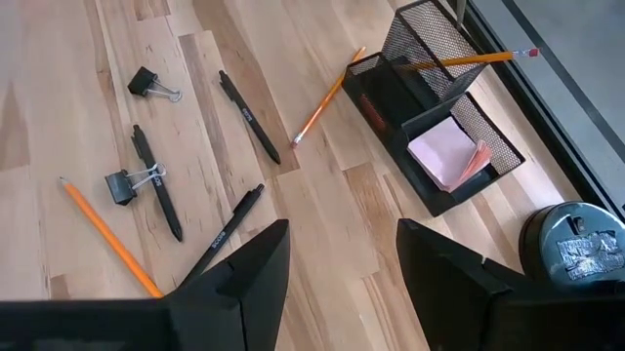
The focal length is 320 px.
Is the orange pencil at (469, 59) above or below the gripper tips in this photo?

above

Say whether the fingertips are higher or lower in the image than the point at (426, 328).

higher

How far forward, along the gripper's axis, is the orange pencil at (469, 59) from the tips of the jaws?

9.4 in

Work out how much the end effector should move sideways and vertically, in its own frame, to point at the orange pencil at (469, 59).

5.4 in to the right, then 2.1 in up

